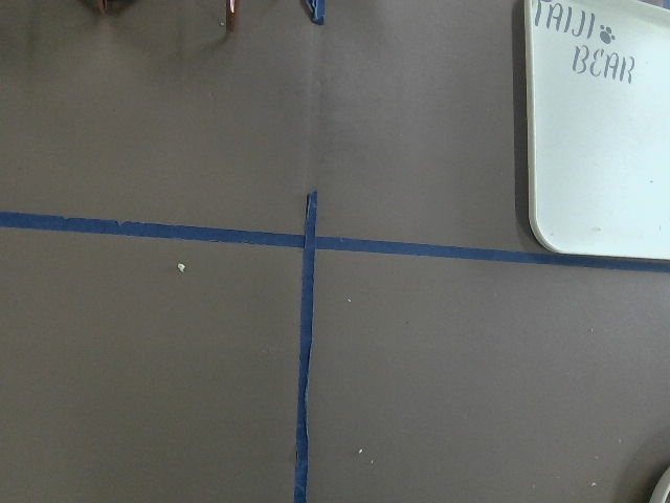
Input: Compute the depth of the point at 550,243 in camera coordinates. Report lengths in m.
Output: I'd say 0.435m.
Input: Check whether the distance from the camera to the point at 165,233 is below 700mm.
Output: Yes
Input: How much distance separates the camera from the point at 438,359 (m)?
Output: The point at 438,359 sits about 0.399m away.
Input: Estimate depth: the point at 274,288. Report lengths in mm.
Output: It's about 360mm away.
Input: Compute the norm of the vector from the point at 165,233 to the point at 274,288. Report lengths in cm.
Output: Roughly 8.6cm.
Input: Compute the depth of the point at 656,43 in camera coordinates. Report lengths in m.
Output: Estimated at 0.510m.
